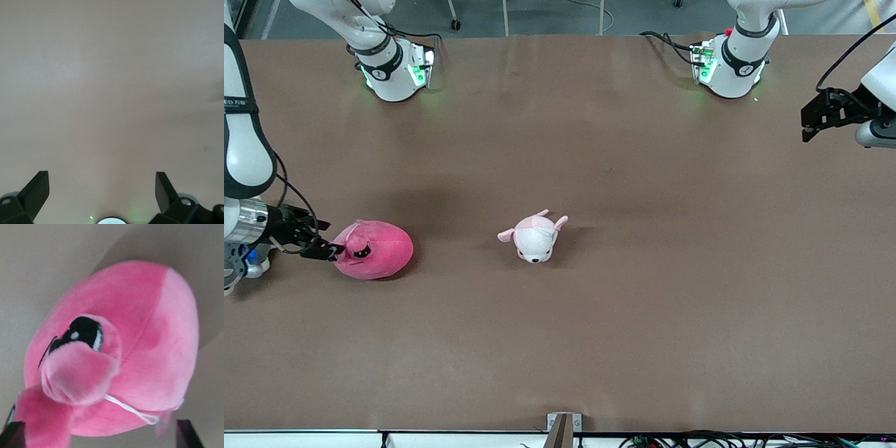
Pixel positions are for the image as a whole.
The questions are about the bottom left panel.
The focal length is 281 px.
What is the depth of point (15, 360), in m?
0.376
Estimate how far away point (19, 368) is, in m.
0.382
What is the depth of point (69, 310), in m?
0.238
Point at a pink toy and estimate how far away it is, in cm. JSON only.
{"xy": [124, 346], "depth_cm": 19.0}
